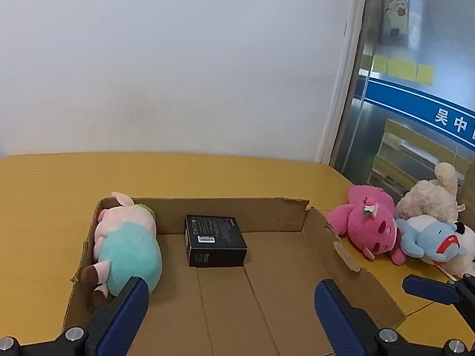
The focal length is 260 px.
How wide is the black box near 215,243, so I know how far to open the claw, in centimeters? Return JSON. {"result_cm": 10.3}
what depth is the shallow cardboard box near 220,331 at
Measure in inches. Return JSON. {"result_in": 13.2}
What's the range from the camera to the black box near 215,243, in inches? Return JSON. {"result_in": 17.1}
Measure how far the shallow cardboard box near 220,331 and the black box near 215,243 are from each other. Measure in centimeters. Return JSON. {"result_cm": 15.0}
